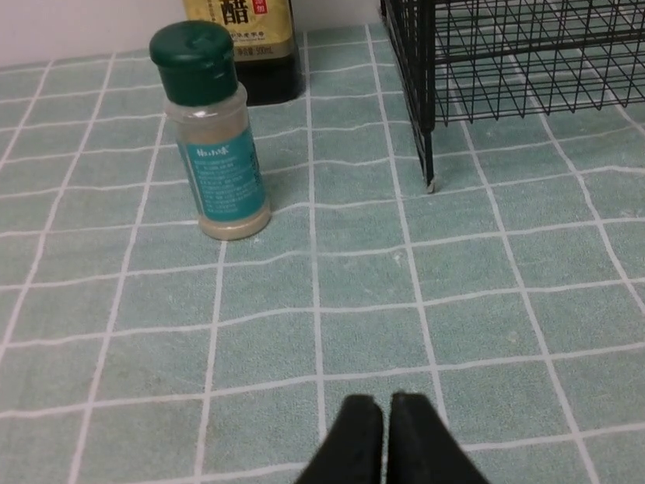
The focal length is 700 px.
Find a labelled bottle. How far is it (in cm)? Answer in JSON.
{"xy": [191, 50], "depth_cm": 30.3}
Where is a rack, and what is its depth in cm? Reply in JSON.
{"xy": [517, 49], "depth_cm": 48.3}
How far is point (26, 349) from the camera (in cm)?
31.9
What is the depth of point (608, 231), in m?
0.356
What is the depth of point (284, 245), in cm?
36.2
